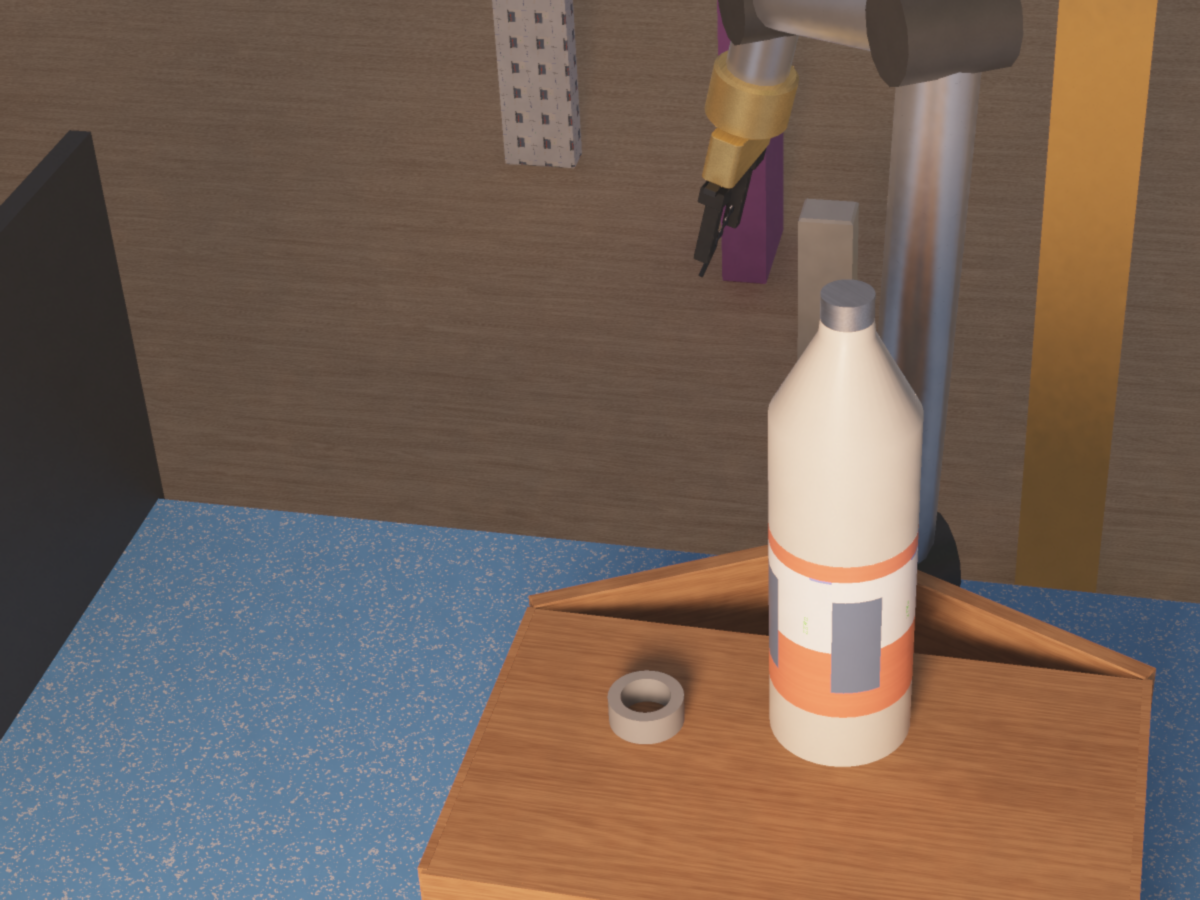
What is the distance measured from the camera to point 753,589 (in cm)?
153.0

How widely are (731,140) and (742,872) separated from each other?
0.769 m

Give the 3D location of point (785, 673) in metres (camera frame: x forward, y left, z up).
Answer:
(1.324, -0.112, -0.135)

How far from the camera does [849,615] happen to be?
50.18 inches

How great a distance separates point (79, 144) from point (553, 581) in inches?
21.88

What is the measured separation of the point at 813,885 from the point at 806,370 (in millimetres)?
299

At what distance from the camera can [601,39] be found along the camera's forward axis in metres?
5.103

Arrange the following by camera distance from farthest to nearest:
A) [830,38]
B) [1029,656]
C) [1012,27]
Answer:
1. [830,38]
2. [1029,656]
3. [1012,27]

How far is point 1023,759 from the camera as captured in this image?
1341 millimetres

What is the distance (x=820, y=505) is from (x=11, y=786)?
2.743ft

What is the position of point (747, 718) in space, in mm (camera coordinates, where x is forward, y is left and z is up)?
(1383, -93, -169)

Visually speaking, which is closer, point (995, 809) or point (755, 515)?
point (995, 809)

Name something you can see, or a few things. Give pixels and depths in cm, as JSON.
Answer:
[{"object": "bottle", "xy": [843, 540], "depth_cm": 124.4}]

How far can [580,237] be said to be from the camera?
4.344 m

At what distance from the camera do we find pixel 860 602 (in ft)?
4.165

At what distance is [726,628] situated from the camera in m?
1.543

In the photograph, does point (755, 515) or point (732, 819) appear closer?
point (732, 819)

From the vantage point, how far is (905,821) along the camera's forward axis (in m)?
1.302
